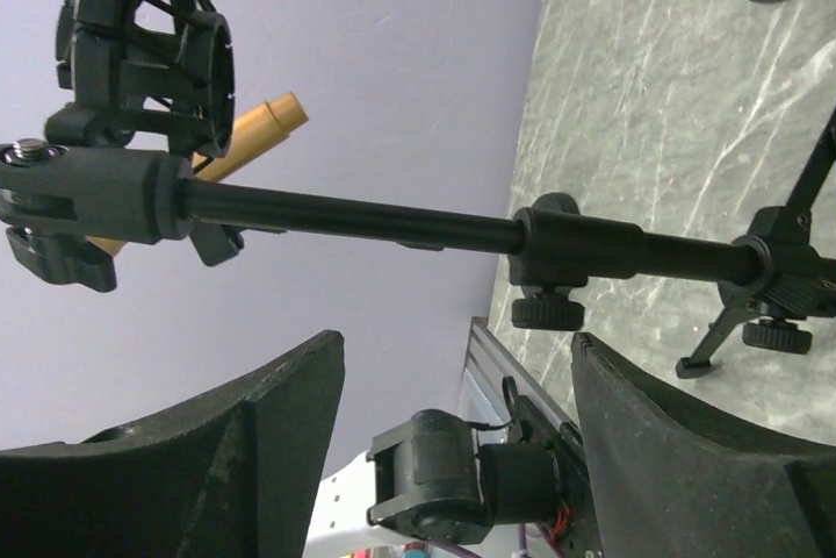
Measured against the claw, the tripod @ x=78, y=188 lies left.
